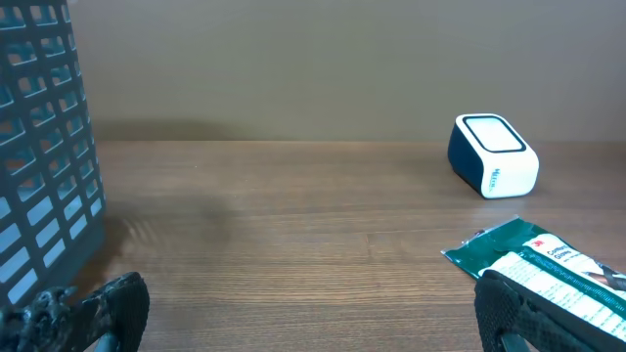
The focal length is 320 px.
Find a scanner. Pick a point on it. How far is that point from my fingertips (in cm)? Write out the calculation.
Where the fingertips would meet: pixel (311, 289), depth ≈ 9.5 cm
Scanner: pixel (494, 154), depth ≈ 44.2 cm
Forward = object depth − fingertip depth = 44.2 − 9.5 = 34.7 cm
Right of the fingertips ≈ 25.2 cm
Down from the fingertips ≈ -6.4 cm
Total distance = √(forward² + right² + down²) = √(34.7² + 25.2² + (-6.4)²) = 43.4 cm
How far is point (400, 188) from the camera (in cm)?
48.1
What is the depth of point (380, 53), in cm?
55.2
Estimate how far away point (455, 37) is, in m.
0.54
